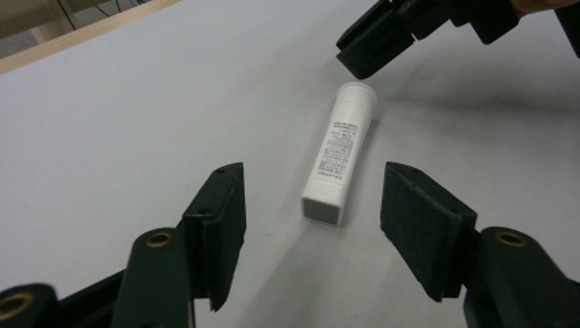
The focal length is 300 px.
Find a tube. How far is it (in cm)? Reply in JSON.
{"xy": [341, 153], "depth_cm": 15.5}
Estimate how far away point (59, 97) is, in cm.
23.5
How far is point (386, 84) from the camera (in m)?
0.229
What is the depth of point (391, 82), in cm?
22.9
